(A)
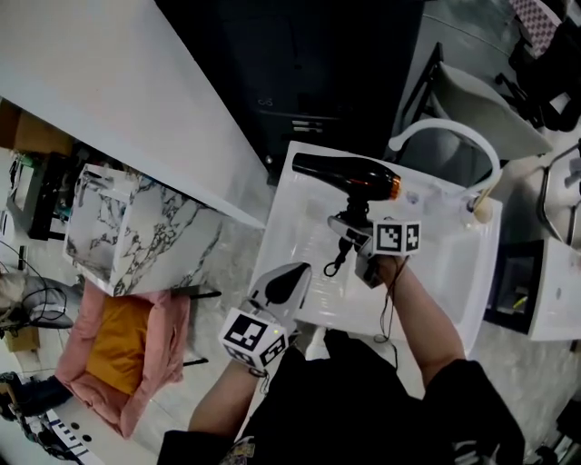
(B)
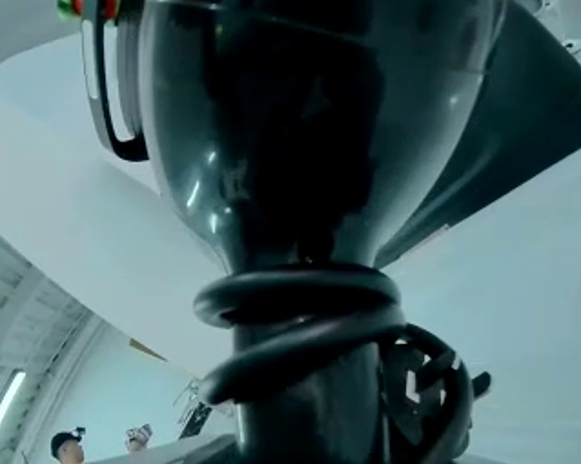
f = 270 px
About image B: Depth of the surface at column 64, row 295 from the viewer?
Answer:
2.95m
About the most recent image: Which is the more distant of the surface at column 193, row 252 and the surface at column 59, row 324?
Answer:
the surface at column 59, row 324
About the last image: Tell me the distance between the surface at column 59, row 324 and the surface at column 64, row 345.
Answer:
0.39m
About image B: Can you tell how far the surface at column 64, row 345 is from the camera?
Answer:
3.14m
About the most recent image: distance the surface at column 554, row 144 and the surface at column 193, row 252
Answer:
0.56m
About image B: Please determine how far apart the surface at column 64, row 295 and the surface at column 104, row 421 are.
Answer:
1.81m
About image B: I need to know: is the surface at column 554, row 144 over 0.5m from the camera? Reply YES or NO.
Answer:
NO
